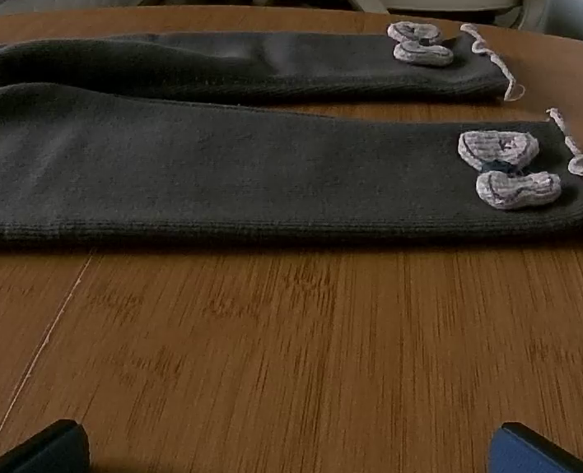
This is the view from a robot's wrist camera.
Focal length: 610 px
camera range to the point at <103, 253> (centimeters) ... 21.8
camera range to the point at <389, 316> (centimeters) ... 19.4
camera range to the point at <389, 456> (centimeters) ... 15.2
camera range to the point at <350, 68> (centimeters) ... 33.7
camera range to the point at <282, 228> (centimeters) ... 21.9
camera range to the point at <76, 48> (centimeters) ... 30.4
